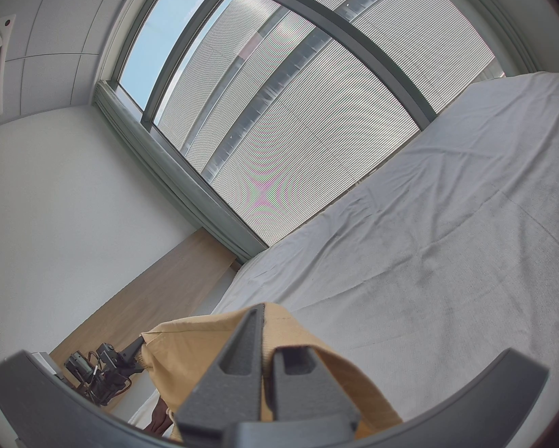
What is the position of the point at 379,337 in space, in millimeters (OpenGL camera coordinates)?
(165, -186, -242)

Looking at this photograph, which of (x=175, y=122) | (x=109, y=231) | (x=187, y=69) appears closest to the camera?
(x=109, y=231)

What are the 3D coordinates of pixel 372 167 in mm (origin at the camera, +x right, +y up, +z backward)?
(577, 337, -986)

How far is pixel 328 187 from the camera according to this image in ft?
3.651

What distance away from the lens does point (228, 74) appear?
0.945 m

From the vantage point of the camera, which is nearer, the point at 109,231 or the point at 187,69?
the point at 109,231

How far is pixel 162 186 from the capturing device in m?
1.300

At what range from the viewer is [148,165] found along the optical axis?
4.030 ft

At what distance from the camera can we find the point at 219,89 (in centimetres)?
100.8

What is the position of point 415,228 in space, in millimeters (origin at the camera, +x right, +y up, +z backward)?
(316, -14, -354)

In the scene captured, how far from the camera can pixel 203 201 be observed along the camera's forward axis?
1247mm

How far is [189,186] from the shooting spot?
121.8 centimetres

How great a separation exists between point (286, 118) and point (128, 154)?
1.506m

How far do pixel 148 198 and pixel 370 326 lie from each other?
5.306 feet

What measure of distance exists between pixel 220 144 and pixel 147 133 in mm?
690

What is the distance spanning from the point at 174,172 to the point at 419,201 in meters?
1.461

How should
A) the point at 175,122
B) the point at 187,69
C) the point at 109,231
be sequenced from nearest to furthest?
the point at 109,231, the point at 187,69, the point at 175,122

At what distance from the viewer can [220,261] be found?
1.315 metres

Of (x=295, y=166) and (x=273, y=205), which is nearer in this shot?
(x=295, y=166)

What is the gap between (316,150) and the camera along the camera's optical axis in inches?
40.80

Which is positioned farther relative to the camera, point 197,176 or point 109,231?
point 197,176

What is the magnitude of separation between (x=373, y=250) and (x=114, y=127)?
2257mm

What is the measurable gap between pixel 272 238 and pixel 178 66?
64.82 inches
